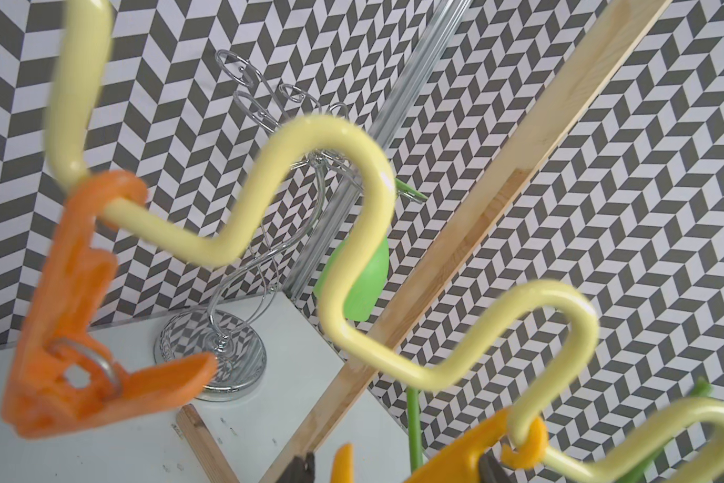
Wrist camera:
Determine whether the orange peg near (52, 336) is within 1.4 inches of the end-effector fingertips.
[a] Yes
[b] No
b
